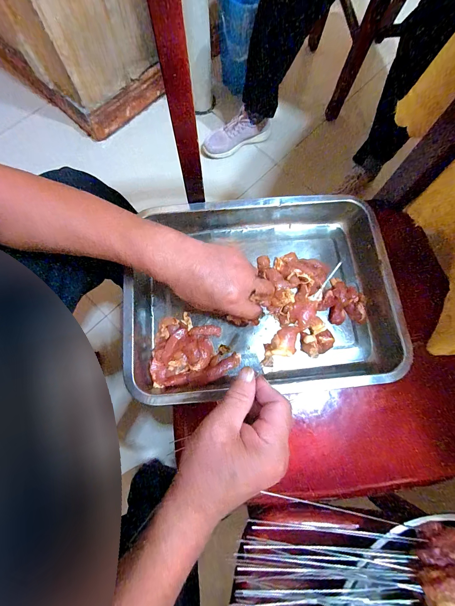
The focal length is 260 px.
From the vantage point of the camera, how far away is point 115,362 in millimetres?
766

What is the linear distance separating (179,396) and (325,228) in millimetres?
324

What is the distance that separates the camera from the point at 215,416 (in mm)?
205

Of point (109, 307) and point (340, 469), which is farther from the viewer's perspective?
point (109, 307)

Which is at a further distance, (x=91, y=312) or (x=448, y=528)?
(x=91, y=312)

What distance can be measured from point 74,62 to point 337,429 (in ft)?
3.687

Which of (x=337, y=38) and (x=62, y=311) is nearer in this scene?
(x=62, y=311)

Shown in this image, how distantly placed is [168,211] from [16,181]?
16.5 cm

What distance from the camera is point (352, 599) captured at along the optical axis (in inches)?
10.49

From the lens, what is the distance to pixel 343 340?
35.5 cm

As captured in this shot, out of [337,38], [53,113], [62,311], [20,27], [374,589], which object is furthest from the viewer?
[337,38]

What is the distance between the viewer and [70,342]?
0.387 metres

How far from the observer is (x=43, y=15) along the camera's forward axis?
2.141 ft

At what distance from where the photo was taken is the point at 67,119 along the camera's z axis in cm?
95.4

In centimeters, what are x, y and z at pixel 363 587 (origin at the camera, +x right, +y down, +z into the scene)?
(14.2, 29.8, 26.9)

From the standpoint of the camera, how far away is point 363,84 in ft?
3.843

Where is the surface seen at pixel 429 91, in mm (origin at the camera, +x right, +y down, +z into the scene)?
(323, -339, 413)

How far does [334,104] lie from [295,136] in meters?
0.167

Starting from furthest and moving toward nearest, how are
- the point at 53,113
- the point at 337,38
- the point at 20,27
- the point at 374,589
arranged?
the point at 337,38, the point at 53,113, the point at 20,27, the point at 374,589

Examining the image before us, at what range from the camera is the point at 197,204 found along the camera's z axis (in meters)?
0.363

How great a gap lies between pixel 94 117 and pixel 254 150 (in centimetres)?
57.2

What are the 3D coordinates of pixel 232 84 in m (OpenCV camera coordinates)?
(0.021, -0.868, 1.025)

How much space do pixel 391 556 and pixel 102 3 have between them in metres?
1.298
